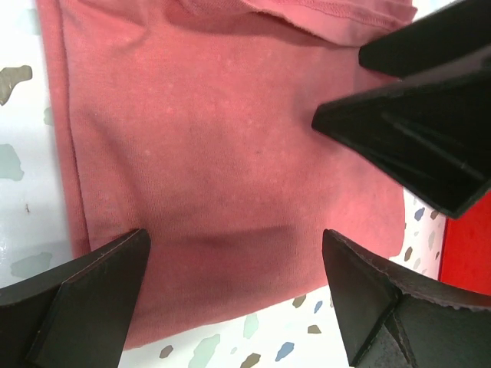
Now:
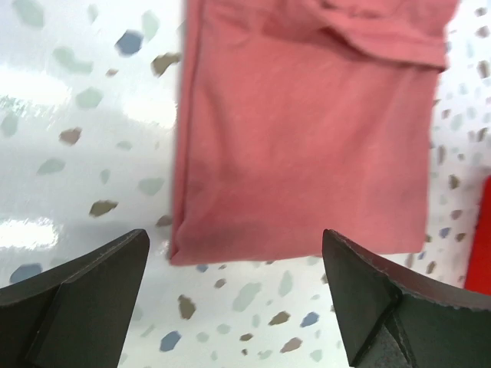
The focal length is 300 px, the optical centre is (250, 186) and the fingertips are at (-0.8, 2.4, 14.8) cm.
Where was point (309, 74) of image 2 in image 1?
[243, 73]
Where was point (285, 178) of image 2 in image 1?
[229, 214]
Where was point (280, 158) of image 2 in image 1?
[219, 191]
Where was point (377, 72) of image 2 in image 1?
[331, 57]
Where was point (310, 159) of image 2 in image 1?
[260, 184]
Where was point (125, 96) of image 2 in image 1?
out of view
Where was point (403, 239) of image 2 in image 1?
[384, 244]
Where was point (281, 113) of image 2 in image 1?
[211, 131]
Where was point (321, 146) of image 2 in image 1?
[271, 164]
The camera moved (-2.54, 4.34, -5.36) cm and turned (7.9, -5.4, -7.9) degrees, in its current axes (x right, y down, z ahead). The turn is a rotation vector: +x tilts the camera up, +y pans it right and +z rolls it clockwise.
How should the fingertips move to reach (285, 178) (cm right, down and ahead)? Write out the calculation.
Same point in image 1: (229, 214)
Lens distortion: small
Without the rotation = (229, 214) rotated by (-7.9, 5.4, 7.9) degrees = (251, 255)
Disparity in y = 255 - 178 = 77 px
Pixels from centre = 255 - 186 = 69 px
Depth = (focal length * move down - pixels from centre * move ahead) / disparity = (300 * 4.34 - 69 * (-5.36)) / 77 = (1302 - (-369.84)) / 77 = 1671.84 / 77 = 21.7 cm
Right of the camera = (x - centre x) * depth / focal length = (285 - 250) * 21.7 / 300 = 2.5 cm
Down from the camera = (y - centre y) * depth / focal length = (178 - 186) * 21.7 / 300 = -0.6 cm
From the fingertips = (right, down, depth) - fingertips = (2.5, -0.6, 21.7) - (-0.8, 2.4, 14.8) = (3.3, -3.0, 6.9) cm
Between the fingers? no
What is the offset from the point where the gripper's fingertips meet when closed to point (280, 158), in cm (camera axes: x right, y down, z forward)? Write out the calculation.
Same point in image 1: (219, 191)
Lens distortion: small
Without the rotation = (219, 191) rotated by (-7.9, 5.4, 7.9) degrees = (244, 230)
Disparity in y = 230 - 158 = 72 px
Pixels from centre = 230 - 186 = 44 px
Depth = (focal length * move down - pixels from centre * move ahead) / disparity = (300 * 4.34 - 44 * (-5.36)) / 72 = (1302 - (-235.84)) / 72 = 1537.84 / 72 = 21.4 cm
Right of the camera = (x - centre x) * depth / focal length = (280 - 250) * 21.4 / 300 = 2.1 cm
Down from the camera = (y - centre y) * depth / focal length = (158 - 186) * 21.4 / 300 = -2.0 cm
From the fingertips = (right, down, depth) - fingertips = (2.1, -2.0, 21.4) - (-0.8, 2.4, 14.8) = (2.9, -4.4, 6.6) cm
Between the fingers? no
